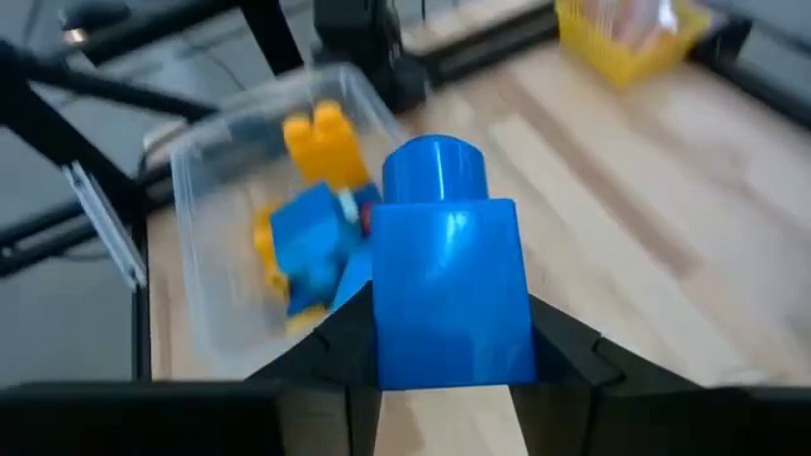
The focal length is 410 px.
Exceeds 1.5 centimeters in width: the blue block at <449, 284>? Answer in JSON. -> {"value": true}
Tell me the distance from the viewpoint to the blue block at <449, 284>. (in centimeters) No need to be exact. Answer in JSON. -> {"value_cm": 8}
